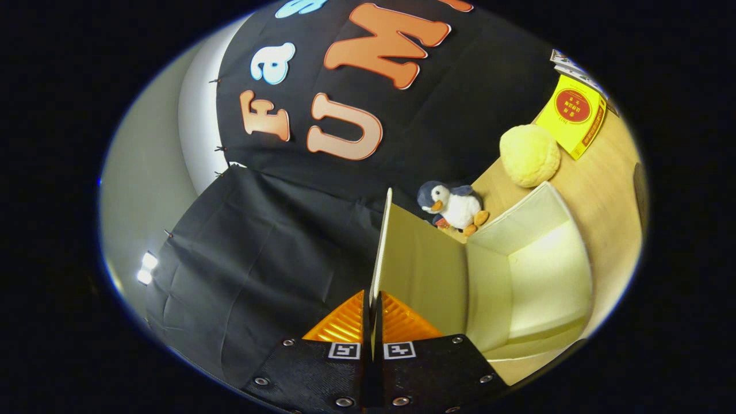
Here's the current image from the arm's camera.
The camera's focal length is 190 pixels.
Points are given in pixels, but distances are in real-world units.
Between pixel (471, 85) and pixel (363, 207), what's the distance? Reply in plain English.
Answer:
In the real scene, pixel (471, 85) and pixel (363, 207) are separated by 82 cm, point to point.
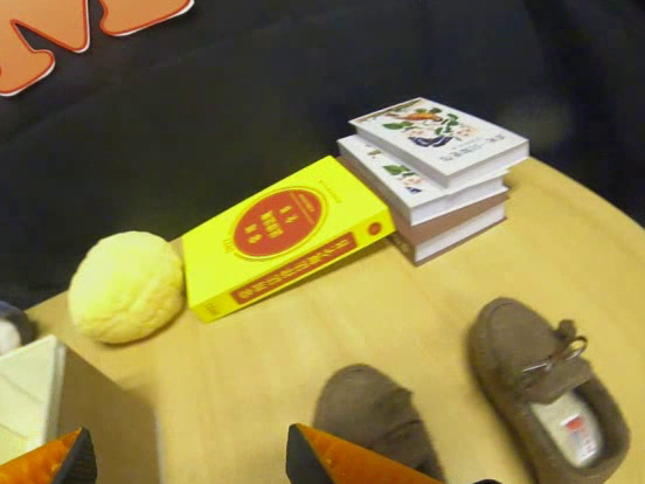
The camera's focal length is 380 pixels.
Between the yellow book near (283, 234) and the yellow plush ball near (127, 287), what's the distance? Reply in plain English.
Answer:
In the real scene, the yellow book near (283, 234) and the yellow plush ball near (127, 287) are separated by 20 cm, point to point.
